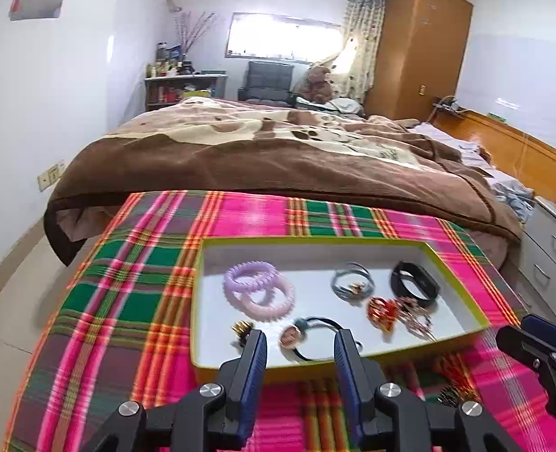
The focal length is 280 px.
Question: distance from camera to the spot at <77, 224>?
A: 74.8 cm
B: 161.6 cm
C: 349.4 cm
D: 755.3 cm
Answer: A

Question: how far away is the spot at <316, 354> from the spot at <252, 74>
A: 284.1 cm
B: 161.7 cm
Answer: A

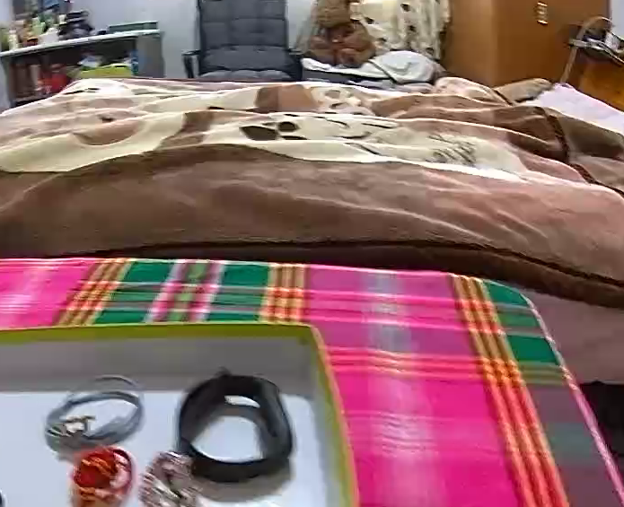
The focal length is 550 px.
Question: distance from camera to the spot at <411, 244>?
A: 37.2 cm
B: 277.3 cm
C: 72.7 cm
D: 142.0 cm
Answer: C

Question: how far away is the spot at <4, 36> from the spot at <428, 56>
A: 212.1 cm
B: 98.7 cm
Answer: A

